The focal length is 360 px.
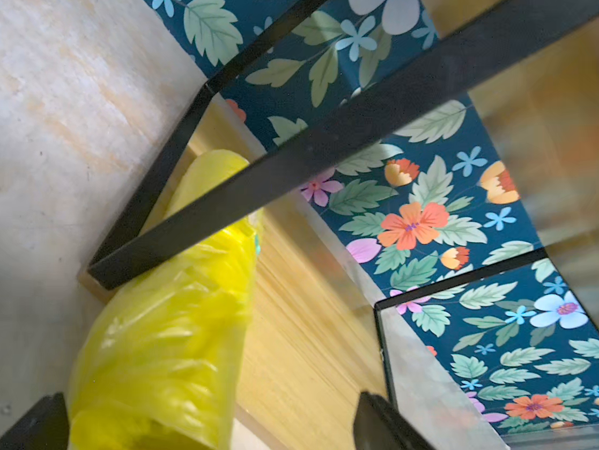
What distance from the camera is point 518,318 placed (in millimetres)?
627

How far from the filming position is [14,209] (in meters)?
0.12

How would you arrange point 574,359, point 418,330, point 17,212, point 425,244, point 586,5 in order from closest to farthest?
1. point 586,5
2. point 17,212
3. point 425,244
4. point 418,330
5. point 574,359

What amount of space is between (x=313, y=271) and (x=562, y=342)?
1.713 feet

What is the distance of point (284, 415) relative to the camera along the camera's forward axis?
211 millimetres

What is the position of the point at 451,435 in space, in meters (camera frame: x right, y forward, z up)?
(0.182, 0.518, -0.247)

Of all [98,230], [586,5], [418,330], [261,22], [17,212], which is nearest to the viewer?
[586,5]

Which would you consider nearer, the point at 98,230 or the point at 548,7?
the point at 548,7

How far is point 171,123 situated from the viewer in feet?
0.80

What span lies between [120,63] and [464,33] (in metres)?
0.22

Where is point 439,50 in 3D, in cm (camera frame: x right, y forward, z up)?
(2.8, 8.1, 3.4)

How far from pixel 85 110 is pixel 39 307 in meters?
0.11

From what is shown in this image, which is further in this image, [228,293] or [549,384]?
[549,384]

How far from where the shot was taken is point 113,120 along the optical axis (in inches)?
7.59

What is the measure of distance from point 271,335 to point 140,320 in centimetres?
13.7

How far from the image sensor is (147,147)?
21.0 centimetres

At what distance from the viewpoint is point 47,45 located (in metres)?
0.17

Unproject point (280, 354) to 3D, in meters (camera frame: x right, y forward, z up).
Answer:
(-0.014, 0.231, -0.076)

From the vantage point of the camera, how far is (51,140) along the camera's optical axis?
0.15m

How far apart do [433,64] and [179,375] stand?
9.3 centimetres

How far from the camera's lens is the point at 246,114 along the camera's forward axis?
396 mm

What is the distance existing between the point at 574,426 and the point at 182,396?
964 millimetres
